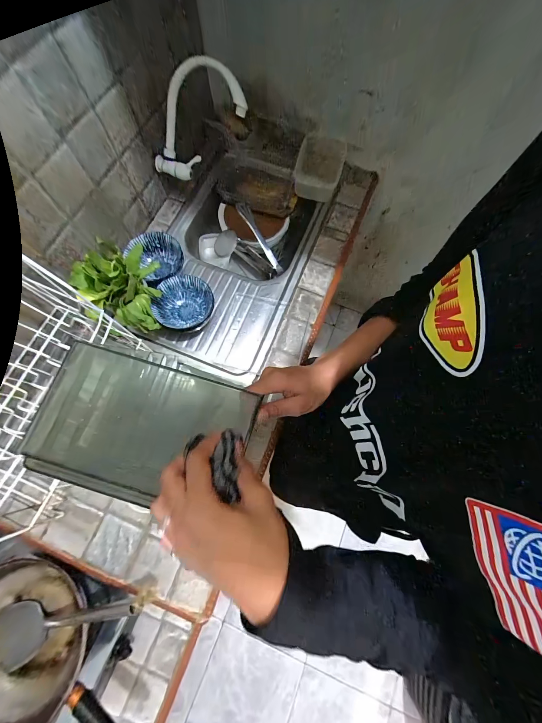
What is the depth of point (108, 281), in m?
0.513
